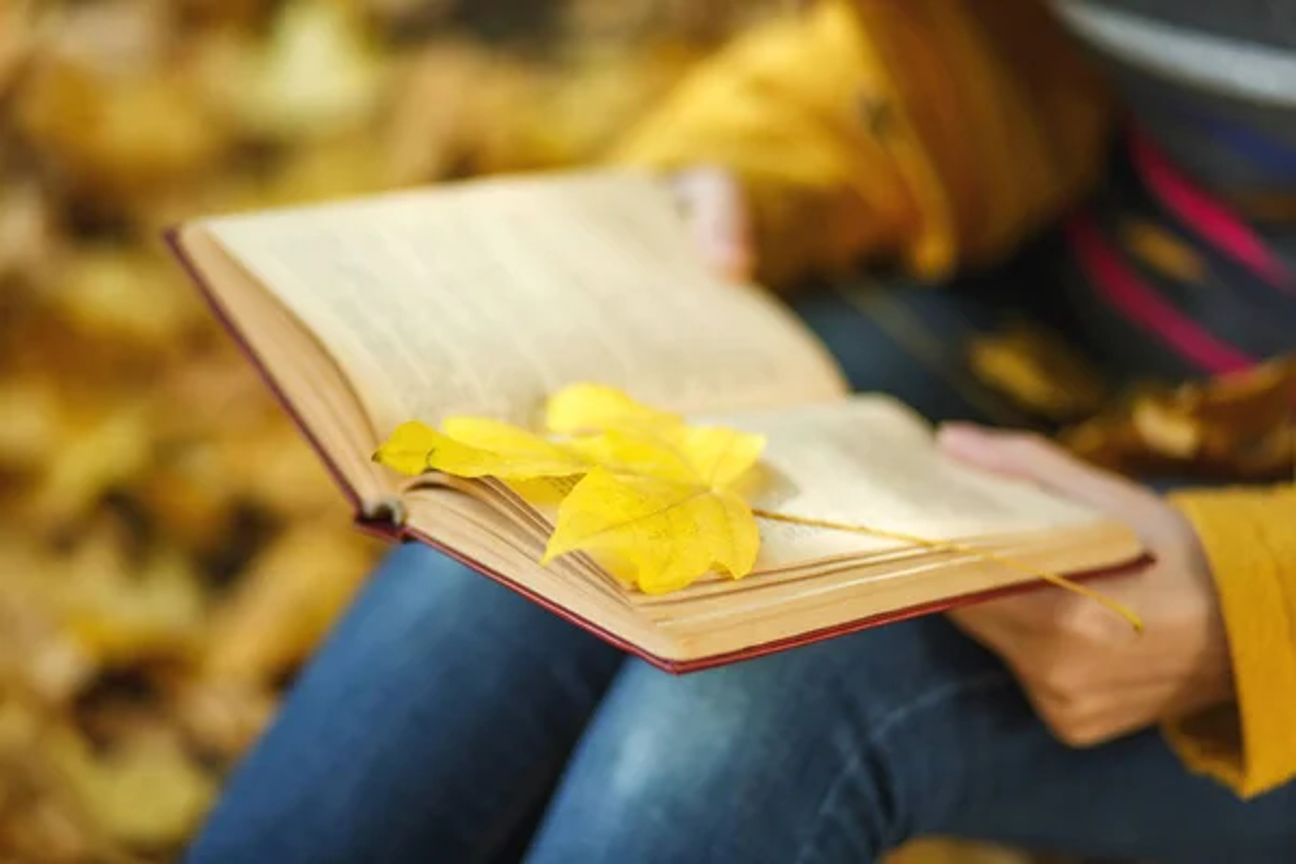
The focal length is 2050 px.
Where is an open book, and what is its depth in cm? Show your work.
Location: (646, 338)
Endpoints: (180, 234), (1130, 562)
Apparent size = sqrt((1130 - 180)**2 + (562 - 234)**2) = 1005 px
Physical size ~ 25.5 cm
Distance from the camera = focal length * physical size / apparent size = 2050 * 25.5 / 1005 = 52.0 cm
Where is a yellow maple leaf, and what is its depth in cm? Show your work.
Location: (621, 480)
Endpoints: (405, 424), (754, 523)
Apparent size = sqrt((754 - 405)**2 + (523 - 424)**2) = 363 px
Physical size ~ 8.2 cm
Distance from the camera = focal length * physical size / apparent size = 2050 * 8.2 / 363 = 46.3 cm
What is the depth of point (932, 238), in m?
0.686
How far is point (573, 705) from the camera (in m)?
0.567
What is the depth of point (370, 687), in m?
0.565
